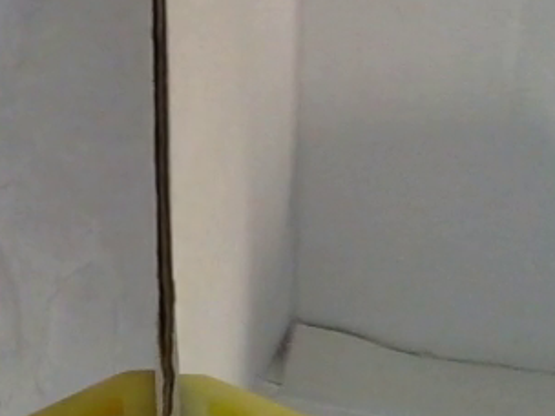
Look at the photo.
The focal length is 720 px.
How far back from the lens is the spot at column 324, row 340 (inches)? 11.2 inches
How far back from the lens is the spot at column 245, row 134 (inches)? 9.2 inches
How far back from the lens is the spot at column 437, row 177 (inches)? 10.2 inches
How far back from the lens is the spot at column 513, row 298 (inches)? 10.5 inches
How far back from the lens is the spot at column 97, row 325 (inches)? 13.6 inches
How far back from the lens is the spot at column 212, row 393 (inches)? 3.4 inches
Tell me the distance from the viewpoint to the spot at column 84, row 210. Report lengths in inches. 12.6 inches
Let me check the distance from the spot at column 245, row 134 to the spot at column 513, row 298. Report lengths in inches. 4.3 inches
